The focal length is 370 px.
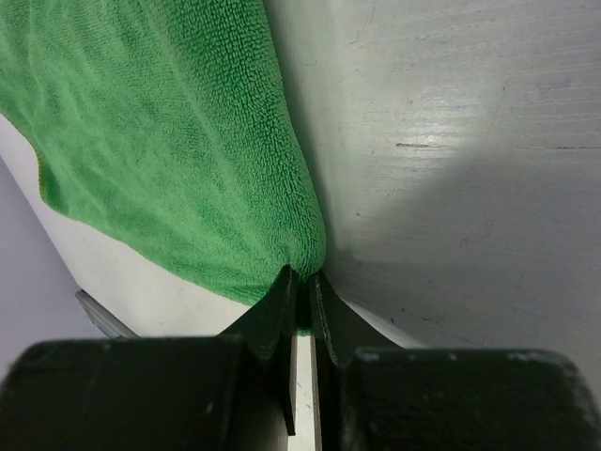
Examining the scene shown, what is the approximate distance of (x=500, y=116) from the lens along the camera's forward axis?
0.263ft

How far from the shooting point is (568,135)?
2.90 inches

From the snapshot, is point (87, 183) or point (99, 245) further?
point (99, 245)

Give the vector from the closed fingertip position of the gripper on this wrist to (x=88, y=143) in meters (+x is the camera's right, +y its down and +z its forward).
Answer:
(-0.126, -0.069, 0.062)

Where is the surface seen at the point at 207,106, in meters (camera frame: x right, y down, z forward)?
(-0.034, -0.042, 0.125)

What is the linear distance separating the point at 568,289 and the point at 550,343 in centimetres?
1.9

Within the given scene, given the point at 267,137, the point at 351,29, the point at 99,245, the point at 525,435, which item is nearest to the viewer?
the point at 525,435

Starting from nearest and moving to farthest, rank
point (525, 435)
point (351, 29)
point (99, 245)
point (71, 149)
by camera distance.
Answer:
point (525, 435) → point (351, 29) → point (71, 149) → point (99, 245)

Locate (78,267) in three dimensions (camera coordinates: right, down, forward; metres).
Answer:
(-0.361, 0.056, 0.575)

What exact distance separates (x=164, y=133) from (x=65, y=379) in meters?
0.139

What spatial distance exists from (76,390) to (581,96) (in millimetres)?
90

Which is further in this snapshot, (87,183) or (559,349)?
(87,183)

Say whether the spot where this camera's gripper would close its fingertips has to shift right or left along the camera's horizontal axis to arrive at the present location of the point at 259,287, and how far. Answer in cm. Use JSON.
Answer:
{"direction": "left", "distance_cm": 1.9}

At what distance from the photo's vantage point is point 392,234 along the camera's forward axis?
116 millimetres

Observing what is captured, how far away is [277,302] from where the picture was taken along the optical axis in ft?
0.341

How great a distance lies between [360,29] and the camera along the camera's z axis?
0.092 meters

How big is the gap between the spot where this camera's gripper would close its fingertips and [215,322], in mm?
139

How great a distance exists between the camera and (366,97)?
0.329 feet

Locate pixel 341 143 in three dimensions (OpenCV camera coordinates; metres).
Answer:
(0.010, -0.027, 0.113)

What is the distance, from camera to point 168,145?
6.15 inches

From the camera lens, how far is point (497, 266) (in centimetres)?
9.7

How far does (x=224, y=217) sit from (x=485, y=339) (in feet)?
0.342

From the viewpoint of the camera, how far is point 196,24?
11.1 cm

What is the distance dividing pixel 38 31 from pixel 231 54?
0.458ft

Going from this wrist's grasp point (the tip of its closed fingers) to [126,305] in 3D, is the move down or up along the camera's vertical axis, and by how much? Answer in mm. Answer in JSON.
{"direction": "down", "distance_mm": 75}
